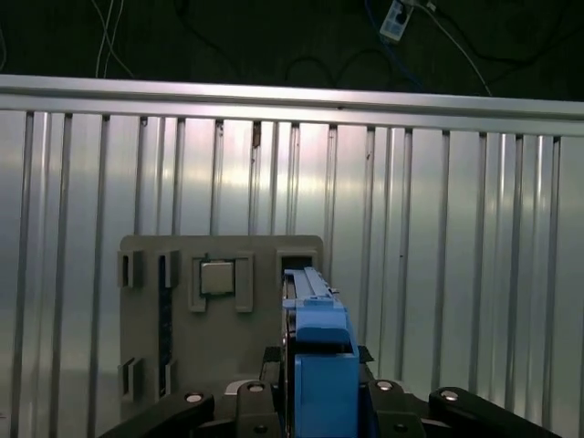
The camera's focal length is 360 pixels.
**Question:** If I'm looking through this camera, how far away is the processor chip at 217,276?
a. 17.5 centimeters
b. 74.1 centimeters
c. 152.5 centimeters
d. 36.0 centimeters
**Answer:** d

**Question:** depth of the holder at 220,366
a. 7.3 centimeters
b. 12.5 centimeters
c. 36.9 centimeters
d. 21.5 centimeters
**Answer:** c

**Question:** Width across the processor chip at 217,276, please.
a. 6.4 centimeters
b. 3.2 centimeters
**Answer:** b

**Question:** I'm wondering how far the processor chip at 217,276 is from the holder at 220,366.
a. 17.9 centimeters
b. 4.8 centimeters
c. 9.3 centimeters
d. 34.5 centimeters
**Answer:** c

